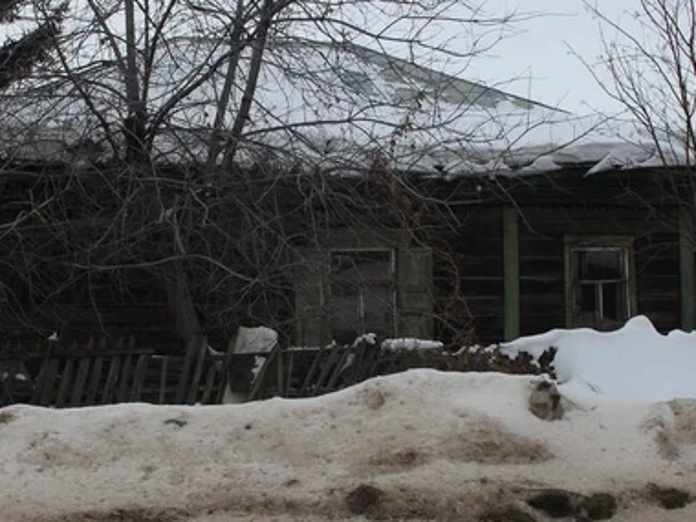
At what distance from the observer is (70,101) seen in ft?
23.9

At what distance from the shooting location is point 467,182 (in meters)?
9.82

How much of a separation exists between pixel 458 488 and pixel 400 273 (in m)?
7.29

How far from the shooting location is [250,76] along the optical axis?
7.47m

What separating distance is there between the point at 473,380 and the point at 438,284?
711 cm

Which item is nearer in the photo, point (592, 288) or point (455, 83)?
point (455, 83)

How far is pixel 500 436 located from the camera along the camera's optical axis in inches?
123

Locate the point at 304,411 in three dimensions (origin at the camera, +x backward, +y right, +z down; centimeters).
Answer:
(-325, -15, 51)

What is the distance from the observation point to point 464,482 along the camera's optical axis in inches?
115

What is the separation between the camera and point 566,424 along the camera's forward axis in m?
3.32

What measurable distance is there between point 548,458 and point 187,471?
1.15 m

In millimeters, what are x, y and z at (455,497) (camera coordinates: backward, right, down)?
(-2880, 318, 705)

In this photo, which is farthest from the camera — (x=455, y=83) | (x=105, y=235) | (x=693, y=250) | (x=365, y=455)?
(x=693, y=250)

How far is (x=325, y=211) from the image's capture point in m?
7.43

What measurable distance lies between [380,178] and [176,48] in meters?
1.94

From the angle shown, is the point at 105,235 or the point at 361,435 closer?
the point at 361,435

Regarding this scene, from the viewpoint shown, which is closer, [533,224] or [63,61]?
[63,61]

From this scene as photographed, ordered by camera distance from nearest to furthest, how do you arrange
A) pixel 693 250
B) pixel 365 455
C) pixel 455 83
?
pixel 365 455 → pixel 455 83 → pixel 693 250

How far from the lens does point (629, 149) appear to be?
984cm

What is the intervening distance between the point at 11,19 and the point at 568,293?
21.9 ft

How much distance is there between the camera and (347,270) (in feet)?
26.6

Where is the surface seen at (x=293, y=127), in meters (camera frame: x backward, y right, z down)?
(-7.37, -0.42, -1.04)

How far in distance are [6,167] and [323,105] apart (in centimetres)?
257
